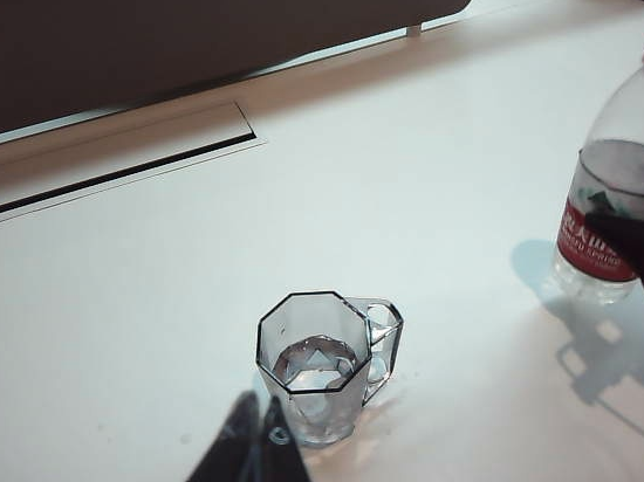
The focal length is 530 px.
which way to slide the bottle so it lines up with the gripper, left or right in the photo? Left.
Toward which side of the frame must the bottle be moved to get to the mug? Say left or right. Left.
